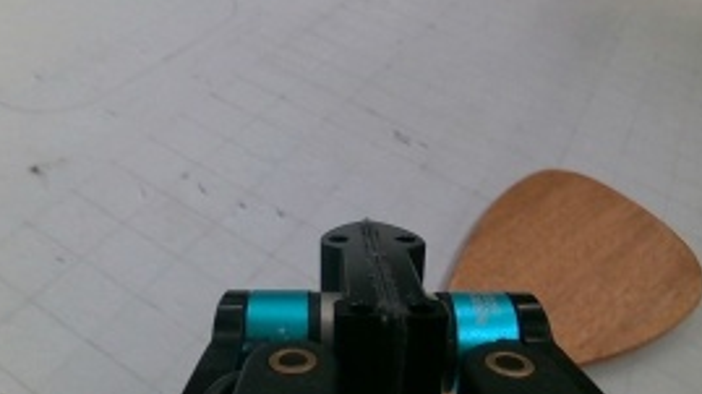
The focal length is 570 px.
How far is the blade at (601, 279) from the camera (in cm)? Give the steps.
Physical size ≈ 7.5 cm
Edge pixels: (486, 215), (680, 323)
Size in the image = √((680 - 486)² + (323 - 215)²) = 222 px
Depth = focal length · physical size / size in the image = 570 · 7.5 / 222 = 19.3 cm
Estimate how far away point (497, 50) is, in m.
0.314
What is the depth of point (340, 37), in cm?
29.6
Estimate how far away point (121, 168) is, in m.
0.210
